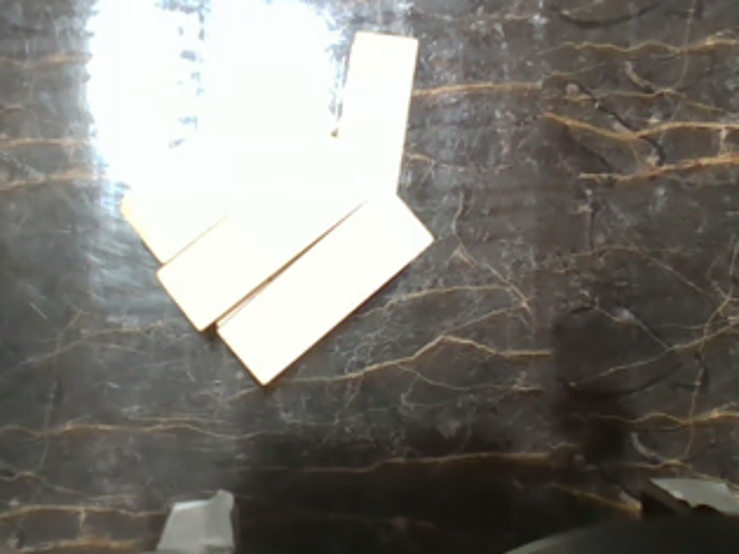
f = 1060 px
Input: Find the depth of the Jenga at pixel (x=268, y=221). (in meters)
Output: 0.350 m
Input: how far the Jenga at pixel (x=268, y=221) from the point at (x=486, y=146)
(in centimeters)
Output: 11.7 cm
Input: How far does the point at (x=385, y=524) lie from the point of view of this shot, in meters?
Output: 0.430 m
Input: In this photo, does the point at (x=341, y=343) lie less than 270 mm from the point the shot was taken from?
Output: No
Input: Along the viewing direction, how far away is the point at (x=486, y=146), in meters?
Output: 0.429 m
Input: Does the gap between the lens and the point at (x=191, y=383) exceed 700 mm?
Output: No
